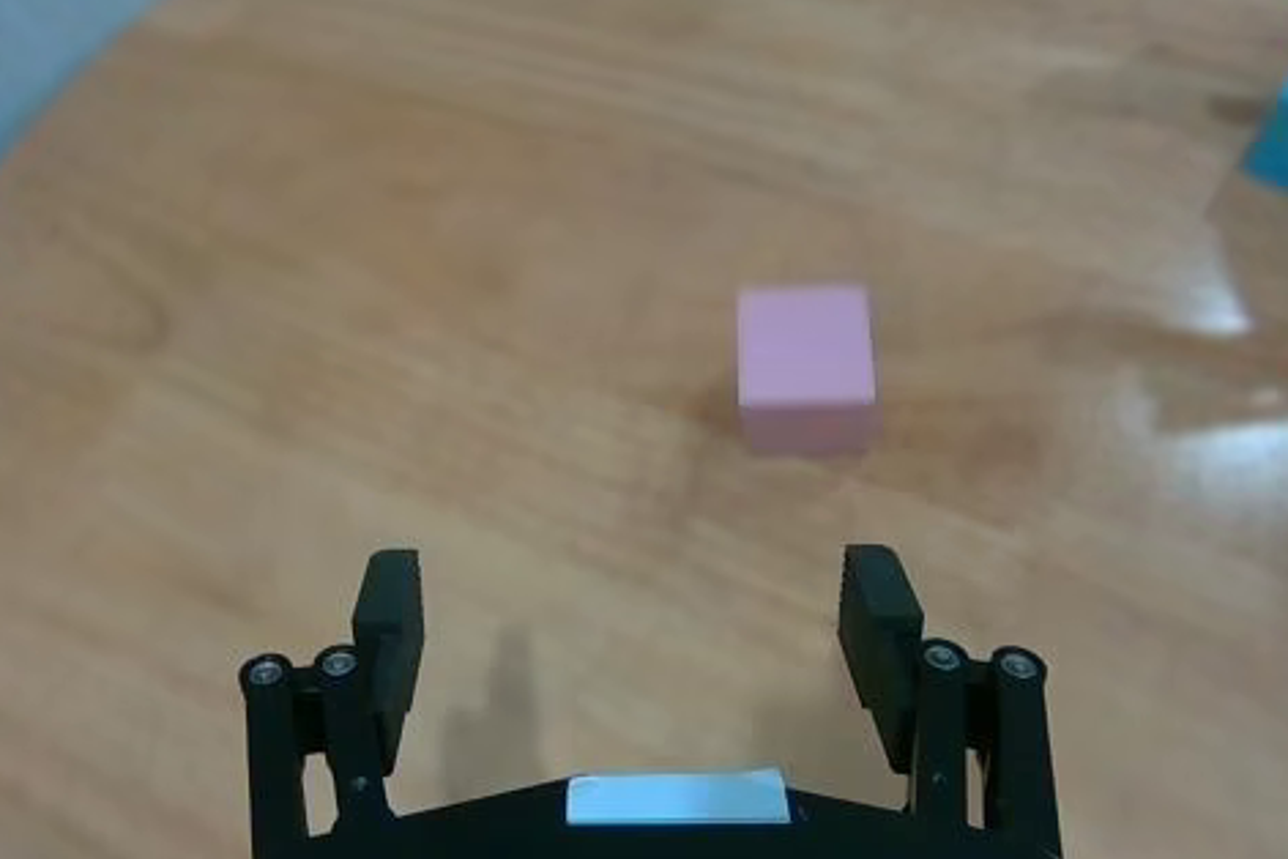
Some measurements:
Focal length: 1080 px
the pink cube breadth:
0.030 m.
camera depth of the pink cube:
0.246 m.
